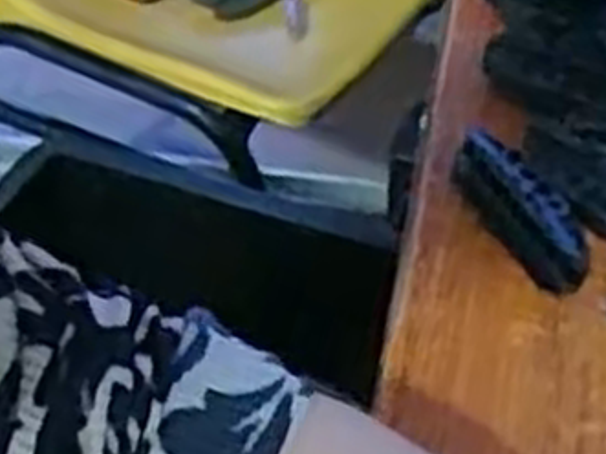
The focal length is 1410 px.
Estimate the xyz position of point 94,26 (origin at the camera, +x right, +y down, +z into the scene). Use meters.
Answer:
(-0.155, -0.150, 1.060)

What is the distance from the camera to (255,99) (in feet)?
3.185

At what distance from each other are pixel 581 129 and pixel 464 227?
0.059 metres

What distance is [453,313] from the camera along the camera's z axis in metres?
0.458

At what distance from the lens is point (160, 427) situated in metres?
0.359

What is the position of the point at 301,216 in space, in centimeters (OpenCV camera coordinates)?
(-0.1, -0.7, 92.9)

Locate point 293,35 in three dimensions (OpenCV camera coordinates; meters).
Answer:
(-0.007, -0.140, 1.029)

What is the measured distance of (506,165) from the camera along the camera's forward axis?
1.581 feet

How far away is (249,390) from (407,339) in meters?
0.097

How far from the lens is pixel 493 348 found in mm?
450

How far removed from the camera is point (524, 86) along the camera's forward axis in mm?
520

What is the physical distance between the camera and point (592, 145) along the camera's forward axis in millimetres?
497

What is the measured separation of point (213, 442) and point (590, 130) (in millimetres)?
210

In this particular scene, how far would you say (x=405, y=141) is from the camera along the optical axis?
1.046 meters

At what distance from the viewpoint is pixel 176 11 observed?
1081 mm

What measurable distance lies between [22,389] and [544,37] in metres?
0.274

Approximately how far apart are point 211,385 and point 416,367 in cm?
10.0

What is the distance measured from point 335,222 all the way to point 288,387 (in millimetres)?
550
